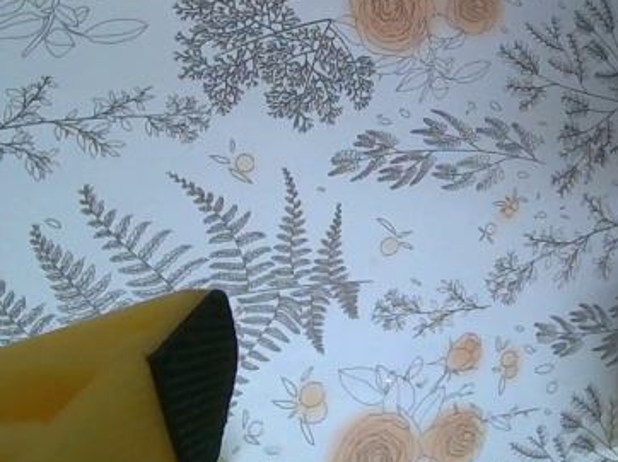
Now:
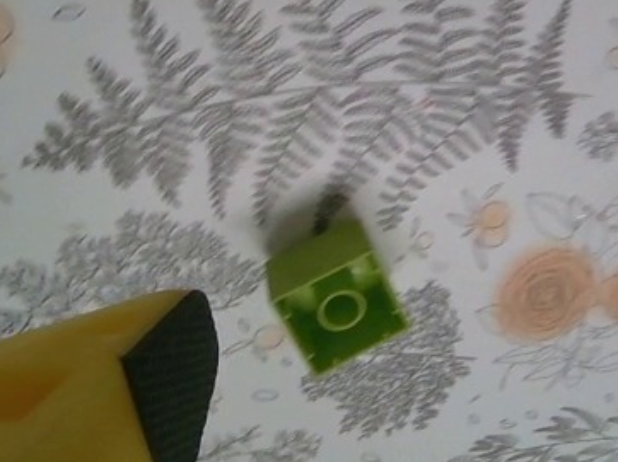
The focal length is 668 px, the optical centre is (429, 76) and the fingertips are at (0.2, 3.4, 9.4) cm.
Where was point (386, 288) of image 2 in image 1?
out of view
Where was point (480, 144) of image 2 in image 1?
[289, 336]
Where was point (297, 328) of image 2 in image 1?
out of view
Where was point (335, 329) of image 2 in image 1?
out of view
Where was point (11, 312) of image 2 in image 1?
out of view
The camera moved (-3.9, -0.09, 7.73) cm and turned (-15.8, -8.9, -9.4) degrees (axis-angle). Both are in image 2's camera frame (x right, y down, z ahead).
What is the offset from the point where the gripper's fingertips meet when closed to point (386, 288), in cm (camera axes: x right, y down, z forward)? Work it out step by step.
Same point in image 1: out of view, so can't triangulate
Depth by eye: about 18.9 cm
Right of the camera = (x - centre x) * depth / focal length = (386 - 429) * 18.9 / 668 = -1.2 cm
Down from the camera = (y - centre y) * depth / focal length = (288 - 76) * 18.9 / 668 = 6.0 cm
Offset = (right, down, depth) - fingertips = (-1.2, 6.0, 18.9) - (0.2, 3.4, 9.4) = (-1.4, 2.6, 9.5) cm
Between the fingers? no
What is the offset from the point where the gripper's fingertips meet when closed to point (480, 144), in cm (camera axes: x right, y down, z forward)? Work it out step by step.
Same point in image 1: (289, 336)
Lens distortion: small
Without the rotation = (289, 336) rotated by (15.8, 8.9, 9.4) degrees = (377, 121)
Parallax in x = 377 - 480 = -103 px
Pixels from centre = 377 - 429 = -52 px
Depth = (focal length * move right - pixels from centre * move ahead) / parallax = (668 * (-3.9) - (-52) * 7.73) / (-103) = (-2605.2 - (-401.96)) / (-103) = -2203.24 / (-103) = 21.4 cm
Right of the camera = (x - centre x) * depth / focal length = (480 - 429) * 21.4 / 668 = 1.6 cm
Down from the camera = (y - centre y) * depth / focal length = (144 - 76) * 21.4 / 668 = 2.2 cm
Offset = (right, down, depth) - fingertips = (1.6, 2.2, 21.4) - (0.2, 3.4, 9.4) = (1.4, -1.2, 12.0) cm
Between the fingers? no
